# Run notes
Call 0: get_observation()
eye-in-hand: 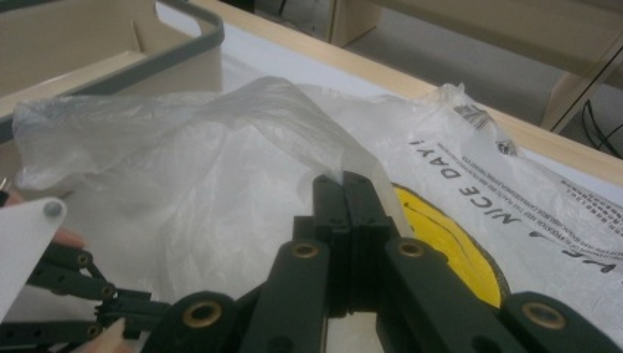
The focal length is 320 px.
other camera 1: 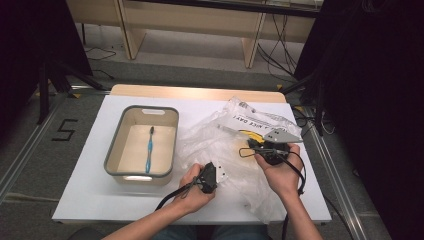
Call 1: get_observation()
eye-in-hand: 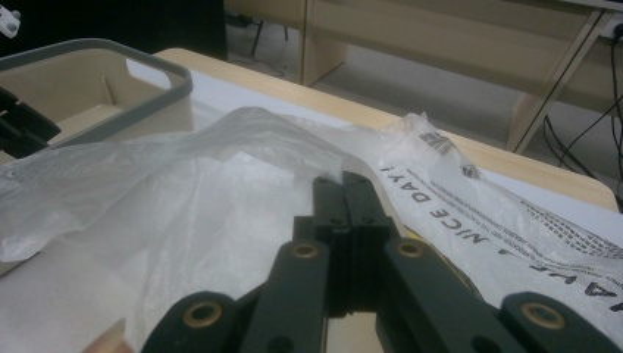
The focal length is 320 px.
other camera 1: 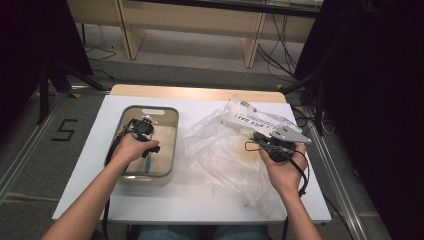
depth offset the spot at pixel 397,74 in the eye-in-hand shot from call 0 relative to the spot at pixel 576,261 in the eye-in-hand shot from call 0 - 10 inches
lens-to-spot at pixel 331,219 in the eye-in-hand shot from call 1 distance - 3 inches
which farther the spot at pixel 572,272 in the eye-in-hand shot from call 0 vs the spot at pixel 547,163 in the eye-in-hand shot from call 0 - The spot at pixel 547,163 in the eye-in-hand shot from call 0
